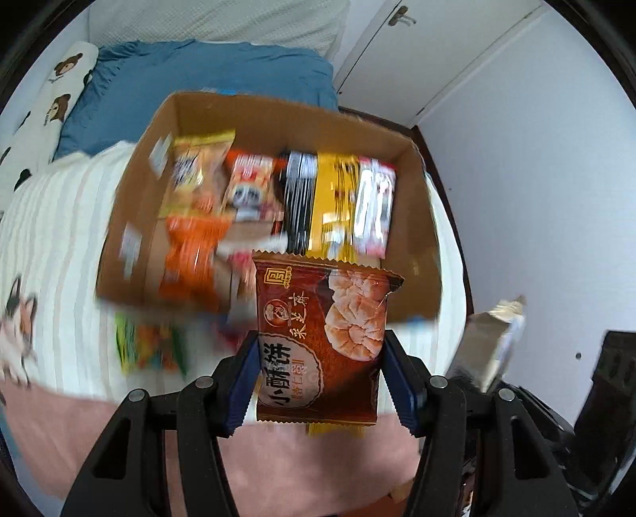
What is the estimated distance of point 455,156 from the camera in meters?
1.539

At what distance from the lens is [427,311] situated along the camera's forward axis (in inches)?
8.90

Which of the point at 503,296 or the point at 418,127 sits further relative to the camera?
the point at 418,127

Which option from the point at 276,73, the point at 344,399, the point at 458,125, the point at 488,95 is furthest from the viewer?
the point at 458,125

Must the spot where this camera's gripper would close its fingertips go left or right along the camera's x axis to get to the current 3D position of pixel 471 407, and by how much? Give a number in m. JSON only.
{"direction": "right", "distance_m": 0.056}

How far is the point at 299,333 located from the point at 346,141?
27.5 cm

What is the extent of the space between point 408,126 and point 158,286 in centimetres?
237.2

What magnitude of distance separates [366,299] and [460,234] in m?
1.878

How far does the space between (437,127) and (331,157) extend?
6.464 feet

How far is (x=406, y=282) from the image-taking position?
26.9 cm

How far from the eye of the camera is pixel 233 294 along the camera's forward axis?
0.814 ft

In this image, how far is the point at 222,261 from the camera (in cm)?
24.8

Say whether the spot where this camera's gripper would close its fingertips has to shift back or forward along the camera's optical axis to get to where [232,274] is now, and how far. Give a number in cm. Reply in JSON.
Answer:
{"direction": "forward", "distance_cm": 11.9}

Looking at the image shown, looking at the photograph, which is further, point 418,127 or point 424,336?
point 418,127

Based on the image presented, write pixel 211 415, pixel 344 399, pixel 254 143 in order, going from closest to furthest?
pixel 211 415 < pixel 344 399 < pixel 254 143

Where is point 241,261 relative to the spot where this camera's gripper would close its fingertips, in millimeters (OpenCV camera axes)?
(-83, -43, 122)

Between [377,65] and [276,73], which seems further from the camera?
[377,65]

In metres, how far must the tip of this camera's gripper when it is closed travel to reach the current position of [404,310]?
0.161

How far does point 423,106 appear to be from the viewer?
160.7cm

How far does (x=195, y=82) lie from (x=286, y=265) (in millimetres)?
1073

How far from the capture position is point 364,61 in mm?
1197

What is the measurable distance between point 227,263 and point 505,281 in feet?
5.482

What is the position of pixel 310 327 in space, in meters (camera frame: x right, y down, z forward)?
(-0.003, 0.025, 0.102)

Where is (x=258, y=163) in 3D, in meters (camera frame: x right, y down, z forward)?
(-0.074, -0.132, 0.276)

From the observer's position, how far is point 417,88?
141.6cm

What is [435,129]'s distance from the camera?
1656 mm

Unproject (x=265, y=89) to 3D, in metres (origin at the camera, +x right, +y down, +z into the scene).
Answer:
(-0.215, -0.728, 0.776)
